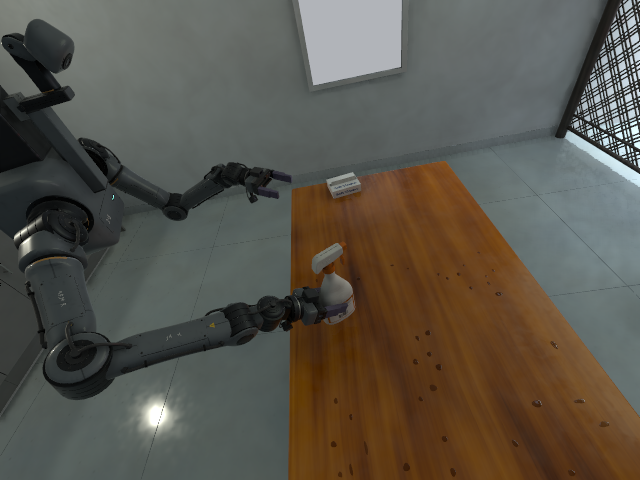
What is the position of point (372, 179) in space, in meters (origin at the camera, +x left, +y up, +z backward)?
(-0.264, 0.305, -1.486)

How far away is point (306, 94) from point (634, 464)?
8.434 feet

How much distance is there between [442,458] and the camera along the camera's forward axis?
661mm

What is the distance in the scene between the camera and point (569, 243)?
6.243 feet

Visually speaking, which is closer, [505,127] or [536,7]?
[536,7]

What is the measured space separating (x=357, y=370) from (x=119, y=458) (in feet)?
4.781

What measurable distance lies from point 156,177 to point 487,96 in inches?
121.80

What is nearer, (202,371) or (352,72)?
(202,371)

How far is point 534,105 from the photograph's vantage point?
8.543ft

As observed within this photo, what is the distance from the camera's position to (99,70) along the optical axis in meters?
2.214

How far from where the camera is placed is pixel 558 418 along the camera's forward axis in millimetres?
676

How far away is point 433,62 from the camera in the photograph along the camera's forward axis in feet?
7.611

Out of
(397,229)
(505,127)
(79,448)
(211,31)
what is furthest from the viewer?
(505,127)

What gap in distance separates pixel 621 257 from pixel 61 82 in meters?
4.028

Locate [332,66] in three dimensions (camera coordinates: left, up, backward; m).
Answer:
(-0.097, 1.342, -2.284)

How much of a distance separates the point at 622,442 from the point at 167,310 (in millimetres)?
2262

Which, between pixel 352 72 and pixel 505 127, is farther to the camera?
pixel 505 127

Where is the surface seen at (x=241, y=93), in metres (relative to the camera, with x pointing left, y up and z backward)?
(0.635, 1.184, -2.386)

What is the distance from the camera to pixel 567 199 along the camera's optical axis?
218.1 cm

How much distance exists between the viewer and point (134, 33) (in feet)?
6.808

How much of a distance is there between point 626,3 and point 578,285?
2.153m

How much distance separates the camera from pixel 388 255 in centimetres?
111.2

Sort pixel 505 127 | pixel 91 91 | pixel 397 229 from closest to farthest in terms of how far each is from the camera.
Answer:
pixel 397 229 < pixel 91 91 < pixel 505 127
